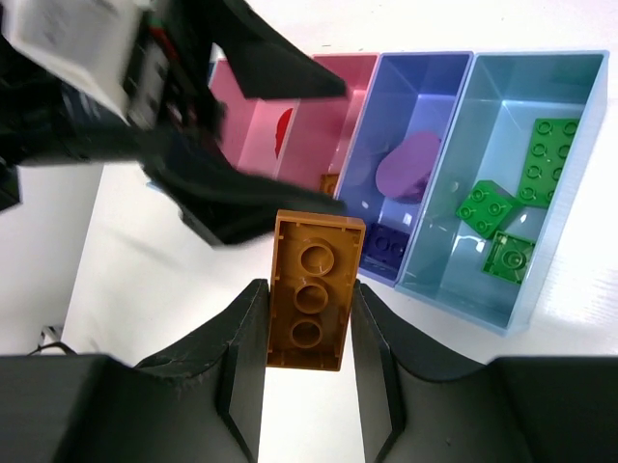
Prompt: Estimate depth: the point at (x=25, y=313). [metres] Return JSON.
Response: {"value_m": 0.810}

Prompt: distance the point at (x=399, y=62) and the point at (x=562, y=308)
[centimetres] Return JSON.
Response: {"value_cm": 21.5}

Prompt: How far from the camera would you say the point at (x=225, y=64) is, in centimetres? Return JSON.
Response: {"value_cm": 43.9}

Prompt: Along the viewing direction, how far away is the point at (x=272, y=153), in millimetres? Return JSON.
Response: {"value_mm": 453}

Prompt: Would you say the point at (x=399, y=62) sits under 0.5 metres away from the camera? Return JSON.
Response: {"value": true}

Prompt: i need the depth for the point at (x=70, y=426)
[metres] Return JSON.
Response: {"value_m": 0.031}

